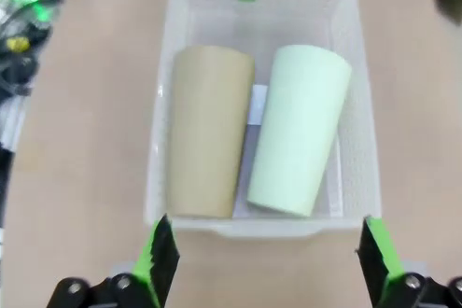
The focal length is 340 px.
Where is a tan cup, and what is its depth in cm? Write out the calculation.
Position in the image: (213, 77)
Edge pixels: (202, 215), (215, 47)
Size in the image = sqrt((215 - 202)**2 + (215 - 47)**2) = 169 px
Physical size ~ 15.5 cm
Distance from the camera = focal length * physical size / size in the image = 340 * 15.5 / 169 = 31.2 cm
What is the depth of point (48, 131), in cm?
36.3
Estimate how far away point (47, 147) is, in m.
0.36
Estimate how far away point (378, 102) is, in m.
0.42
